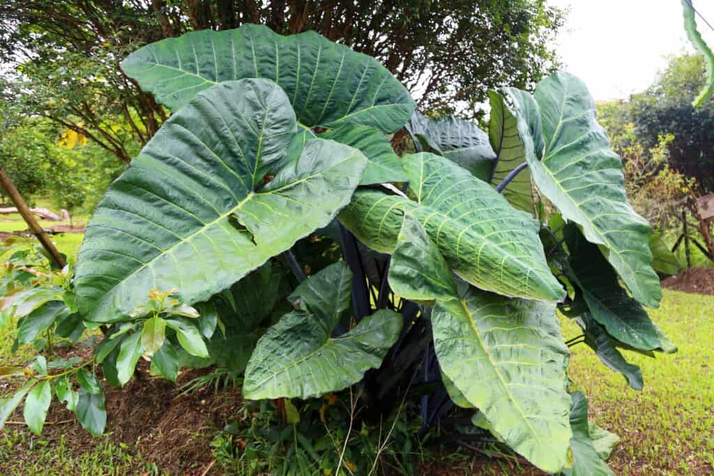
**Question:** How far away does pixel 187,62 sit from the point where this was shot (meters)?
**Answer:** It's about 1.97 m away.

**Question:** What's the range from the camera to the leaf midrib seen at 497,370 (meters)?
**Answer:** Approximately 1.43 m.

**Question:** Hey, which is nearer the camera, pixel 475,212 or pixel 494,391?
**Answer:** It looks like pixel 494,391 is nearer.

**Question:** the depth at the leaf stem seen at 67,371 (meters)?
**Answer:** Close to 1.45 m.

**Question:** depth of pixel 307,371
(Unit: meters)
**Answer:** Looks like 1.60 m.

